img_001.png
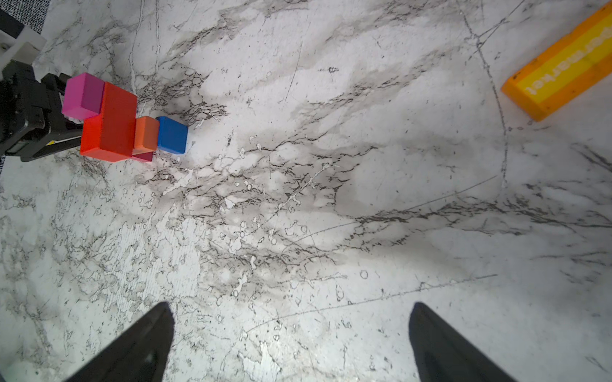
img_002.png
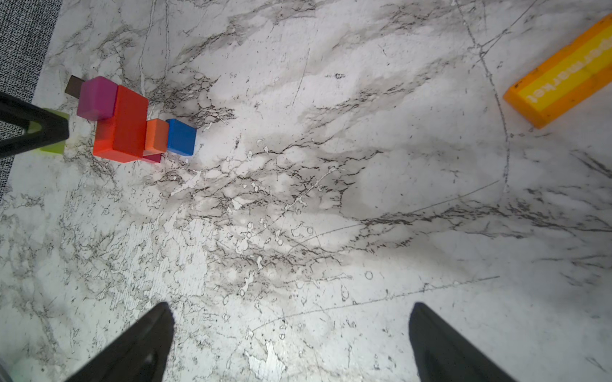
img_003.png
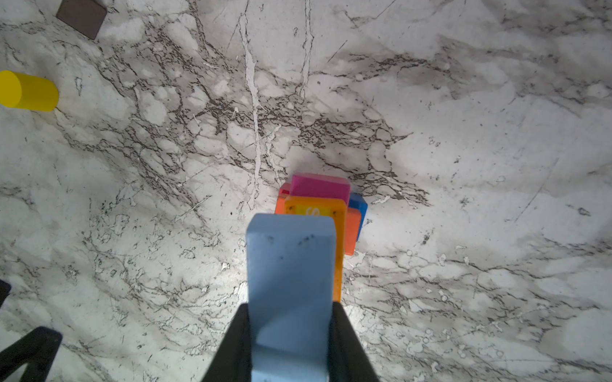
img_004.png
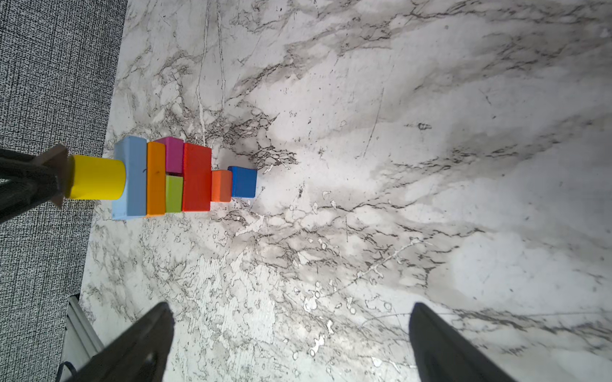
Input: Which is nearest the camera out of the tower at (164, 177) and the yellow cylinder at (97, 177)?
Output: The yellow cylinder
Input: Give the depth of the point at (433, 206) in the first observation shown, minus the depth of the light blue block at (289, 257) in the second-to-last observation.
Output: 0.085 m
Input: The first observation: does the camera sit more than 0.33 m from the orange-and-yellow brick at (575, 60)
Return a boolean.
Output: False
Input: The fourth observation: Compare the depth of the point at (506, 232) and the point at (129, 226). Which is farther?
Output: The point at (129, 226)
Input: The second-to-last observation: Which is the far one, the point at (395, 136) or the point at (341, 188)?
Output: The point at (395, 136)
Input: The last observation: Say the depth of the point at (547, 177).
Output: 0.147 m
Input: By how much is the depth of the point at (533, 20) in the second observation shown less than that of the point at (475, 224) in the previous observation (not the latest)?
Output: 0.045 m
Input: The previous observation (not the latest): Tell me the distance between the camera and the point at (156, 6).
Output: 0.201 m
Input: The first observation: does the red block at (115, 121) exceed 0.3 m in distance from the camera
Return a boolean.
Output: False
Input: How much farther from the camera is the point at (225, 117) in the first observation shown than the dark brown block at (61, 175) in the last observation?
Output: 0.095 m
